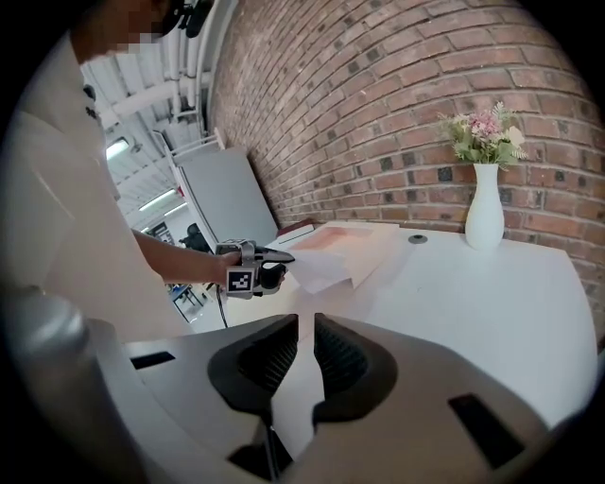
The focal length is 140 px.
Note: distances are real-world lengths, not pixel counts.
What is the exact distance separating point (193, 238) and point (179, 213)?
250.6 centimetres

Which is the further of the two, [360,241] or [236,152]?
[236,152]

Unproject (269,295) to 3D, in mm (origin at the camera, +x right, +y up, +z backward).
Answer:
(-111, -165, -425)

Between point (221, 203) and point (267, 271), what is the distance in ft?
3.195

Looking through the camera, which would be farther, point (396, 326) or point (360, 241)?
point (360, 241)

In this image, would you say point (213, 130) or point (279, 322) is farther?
point (213, 130)

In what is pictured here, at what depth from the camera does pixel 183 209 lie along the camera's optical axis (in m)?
3.456

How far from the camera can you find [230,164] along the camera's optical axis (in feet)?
3.345

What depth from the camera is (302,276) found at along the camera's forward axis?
0.340m

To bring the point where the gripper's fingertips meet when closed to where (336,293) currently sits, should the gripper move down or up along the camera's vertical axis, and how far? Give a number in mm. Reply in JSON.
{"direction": "down", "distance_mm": 72}

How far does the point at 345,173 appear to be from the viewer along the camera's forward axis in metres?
0.582

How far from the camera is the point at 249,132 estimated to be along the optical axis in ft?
3.247

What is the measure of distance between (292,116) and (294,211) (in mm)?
629

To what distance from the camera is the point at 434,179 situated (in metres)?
0.333

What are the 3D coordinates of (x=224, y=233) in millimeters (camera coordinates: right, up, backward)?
(-650, 68, -1065)

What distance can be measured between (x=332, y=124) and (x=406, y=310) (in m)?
0.674

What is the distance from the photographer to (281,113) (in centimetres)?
64.3

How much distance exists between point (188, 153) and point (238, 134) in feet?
2.408

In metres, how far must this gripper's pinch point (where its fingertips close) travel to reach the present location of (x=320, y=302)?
0.247

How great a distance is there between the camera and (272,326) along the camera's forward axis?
0.084m

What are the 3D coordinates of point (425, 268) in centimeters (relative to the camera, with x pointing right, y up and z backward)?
(28.7, -6.4, -28.3)

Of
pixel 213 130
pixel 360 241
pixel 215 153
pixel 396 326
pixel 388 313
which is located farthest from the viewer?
pixel 213 130

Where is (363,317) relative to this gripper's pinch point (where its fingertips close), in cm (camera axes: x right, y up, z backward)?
(12.0, -9.3, -14.6)

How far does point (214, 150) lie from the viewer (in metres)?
1.497

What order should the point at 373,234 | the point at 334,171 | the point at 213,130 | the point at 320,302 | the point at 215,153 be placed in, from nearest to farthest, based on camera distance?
1. the point at 320,302
2. the point at 373,234
3. the point at 334,171
4. the point at 215,153
5. the point at 213,130

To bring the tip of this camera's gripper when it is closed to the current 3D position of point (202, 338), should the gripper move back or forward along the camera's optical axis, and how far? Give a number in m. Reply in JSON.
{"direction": "back", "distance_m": 0.047}

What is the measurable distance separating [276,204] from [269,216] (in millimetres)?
127
